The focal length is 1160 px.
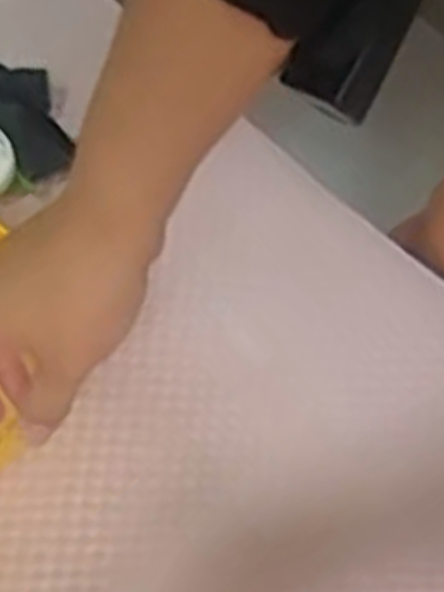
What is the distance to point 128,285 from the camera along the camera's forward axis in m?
0.44

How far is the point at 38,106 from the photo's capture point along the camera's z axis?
30.47 inches

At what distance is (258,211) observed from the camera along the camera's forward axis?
771 mm

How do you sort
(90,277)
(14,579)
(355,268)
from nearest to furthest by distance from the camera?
(90,277) → (14,579) → (355,268)

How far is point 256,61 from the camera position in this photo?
41.9 centimetres

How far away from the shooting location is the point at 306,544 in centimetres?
68.2

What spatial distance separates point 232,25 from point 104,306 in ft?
0.37

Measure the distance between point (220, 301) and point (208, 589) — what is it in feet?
0.61

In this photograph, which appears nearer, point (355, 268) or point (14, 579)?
point (14, 579)

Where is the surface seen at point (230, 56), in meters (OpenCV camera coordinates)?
(0.003, -0.083, 0.414)

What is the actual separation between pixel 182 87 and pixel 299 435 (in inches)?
13.74

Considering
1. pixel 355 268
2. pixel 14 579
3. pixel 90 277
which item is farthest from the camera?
pixel 355 268

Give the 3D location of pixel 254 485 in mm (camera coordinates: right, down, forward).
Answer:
(20, 116, 700)

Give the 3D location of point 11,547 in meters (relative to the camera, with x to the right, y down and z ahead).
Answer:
(-0.124, 0.148, 0.673)

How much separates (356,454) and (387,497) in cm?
3.5

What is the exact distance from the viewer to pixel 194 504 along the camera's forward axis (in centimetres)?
69.0

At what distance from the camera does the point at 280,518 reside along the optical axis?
690mm

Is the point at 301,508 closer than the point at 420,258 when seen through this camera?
Yes

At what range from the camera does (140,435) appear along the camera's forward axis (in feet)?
2.31

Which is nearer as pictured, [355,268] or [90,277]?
[90,277]

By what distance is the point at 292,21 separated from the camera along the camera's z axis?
0.41m

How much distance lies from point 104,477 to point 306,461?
0.410 ft

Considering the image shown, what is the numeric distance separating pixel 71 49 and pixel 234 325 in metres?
0.22
